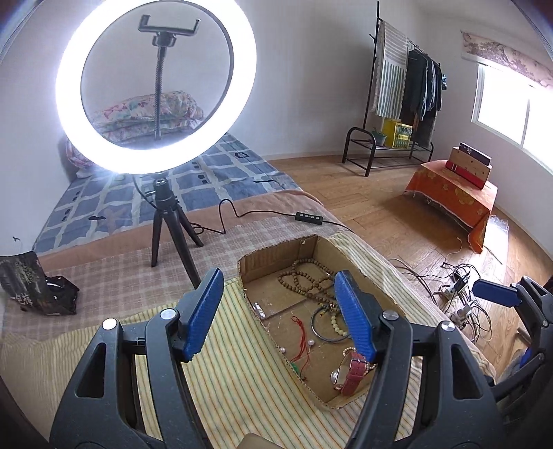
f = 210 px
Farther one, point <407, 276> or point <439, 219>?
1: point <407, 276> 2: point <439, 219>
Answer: 2
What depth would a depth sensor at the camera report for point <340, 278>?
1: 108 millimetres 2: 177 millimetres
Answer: 1
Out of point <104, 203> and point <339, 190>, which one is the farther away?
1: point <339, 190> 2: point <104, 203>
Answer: 1
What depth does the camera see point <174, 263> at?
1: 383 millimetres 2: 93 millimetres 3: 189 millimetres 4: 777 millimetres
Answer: 1
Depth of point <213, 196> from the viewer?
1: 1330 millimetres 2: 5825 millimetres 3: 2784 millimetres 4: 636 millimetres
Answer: 4
